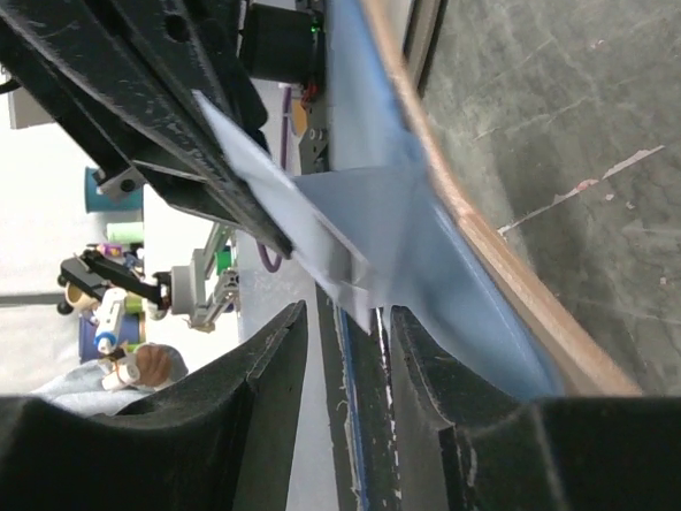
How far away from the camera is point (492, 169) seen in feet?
0.785

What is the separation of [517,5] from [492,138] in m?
0.060

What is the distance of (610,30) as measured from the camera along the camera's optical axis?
0.581 ft

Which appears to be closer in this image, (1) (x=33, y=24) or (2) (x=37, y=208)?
(1) (x=33, y=24)

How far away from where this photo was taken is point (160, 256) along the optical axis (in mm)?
2556

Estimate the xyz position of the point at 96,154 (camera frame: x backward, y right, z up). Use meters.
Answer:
(-0.207, -0.099, 0.041)

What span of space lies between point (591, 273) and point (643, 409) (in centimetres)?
17.2

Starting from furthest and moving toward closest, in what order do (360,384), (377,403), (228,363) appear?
(360,384) → (377,403) → (228,363)

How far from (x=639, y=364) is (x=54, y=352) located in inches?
111.79

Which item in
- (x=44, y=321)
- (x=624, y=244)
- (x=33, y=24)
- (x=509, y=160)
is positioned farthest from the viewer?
(x=44, y=321)

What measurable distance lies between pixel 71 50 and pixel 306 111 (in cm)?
33.2

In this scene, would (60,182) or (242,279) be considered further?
(60,182)

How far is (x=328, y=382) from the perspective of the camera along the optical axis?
1.433 ft

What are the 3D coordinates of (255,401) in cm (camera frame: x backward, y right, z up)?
(-8.1, -1.3, -2.3)

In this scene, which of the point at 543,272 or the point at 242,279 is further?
the point at 242,279

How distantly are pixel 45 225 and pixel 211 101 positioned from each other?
114.41 inches

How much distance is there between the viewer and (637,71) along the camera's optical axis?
16.7 cm

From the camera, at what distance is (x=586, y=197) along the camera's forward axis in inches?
7.40

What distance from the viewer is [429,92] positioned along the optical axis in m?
0.294

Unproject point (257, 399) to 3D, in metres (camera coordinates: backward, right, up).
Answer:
(-0.082, -0.014, -0.024)

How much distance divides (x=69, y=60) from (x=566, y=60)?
0.181 m

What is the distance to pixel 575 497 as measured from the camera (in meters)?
0.028

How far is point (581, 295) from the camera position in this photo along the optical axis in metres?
0.190
